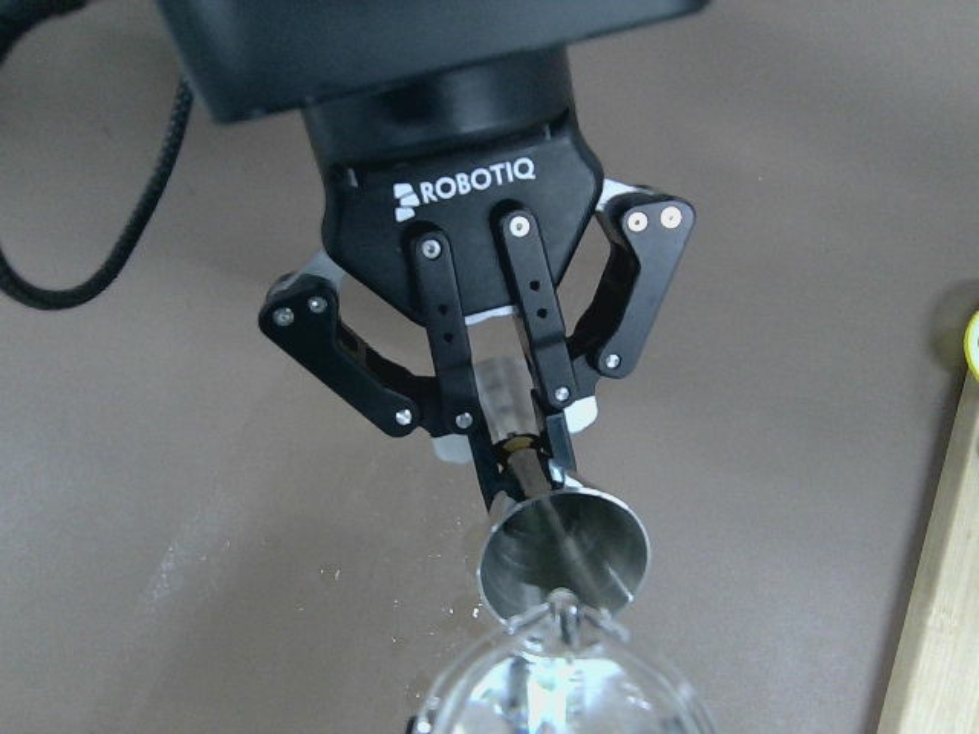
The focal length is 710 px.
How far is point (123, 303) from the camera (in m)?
0.370
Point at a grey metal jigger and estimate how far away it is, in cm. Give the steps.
Location: (572, 535)
Edges: (491, 524), (642, 580)
Size in pixels = sqrt((642 - 491)^2 + (580 - 524)^2) = 161 px
Physical size: about 4.6 cm
Depth = focal length * physical size / size in pixels = 710 * 4.6 / 161 = 20.3 cm
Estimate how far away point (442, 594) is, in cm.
38.2
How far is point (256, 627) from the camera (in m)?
0.374
